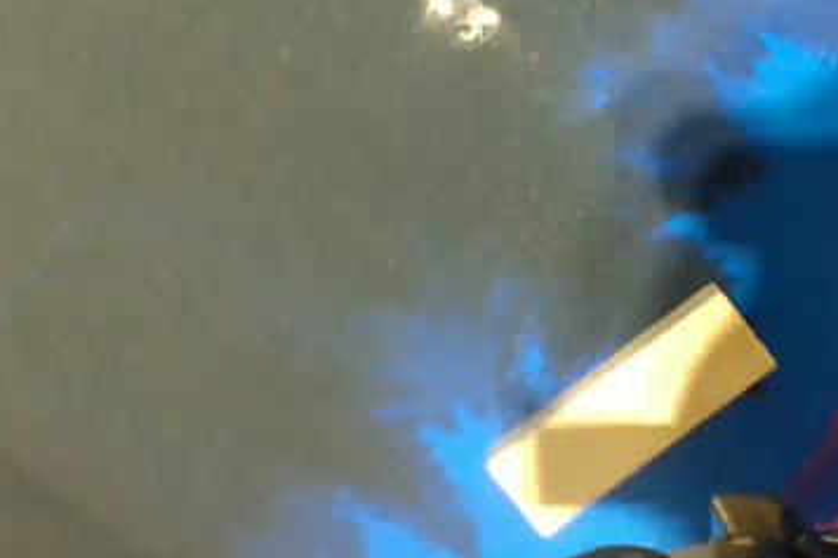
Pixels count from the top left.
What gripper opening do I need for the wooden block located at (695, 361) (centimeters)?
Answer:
2.8
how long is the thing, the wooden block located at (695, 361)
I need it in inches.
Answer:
3.1
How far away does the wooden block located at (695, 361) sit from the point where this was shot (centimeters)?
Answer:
28.1
